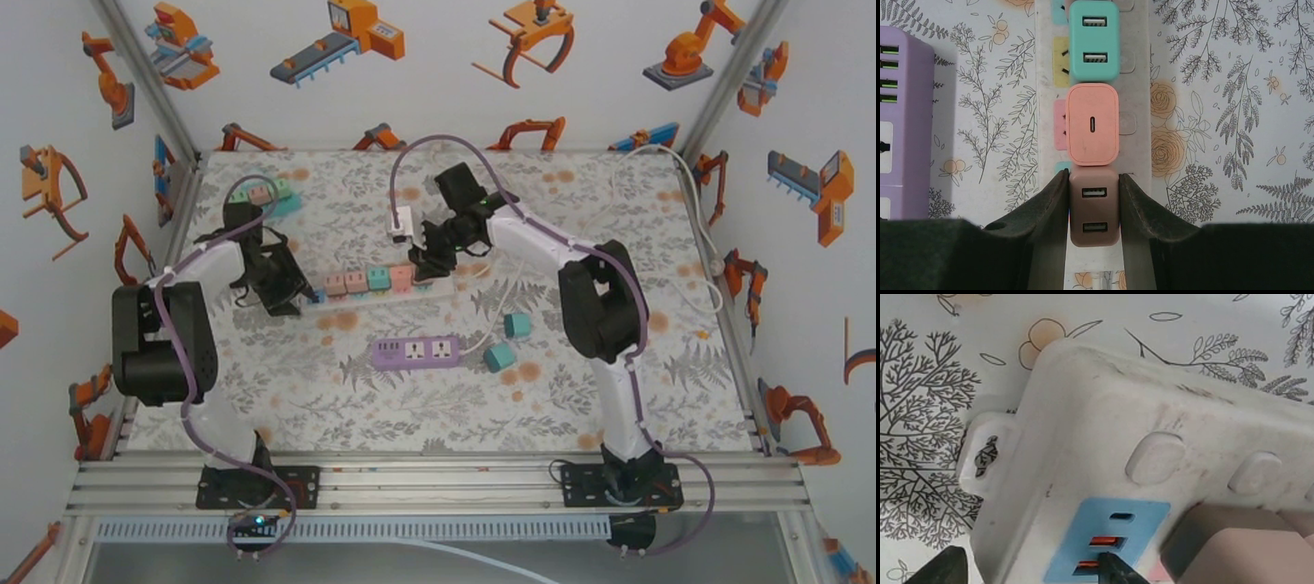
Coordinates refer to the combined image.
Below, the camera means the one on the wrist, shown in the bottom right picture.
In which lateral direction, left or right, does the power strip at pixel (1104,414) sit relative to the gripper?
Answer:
right
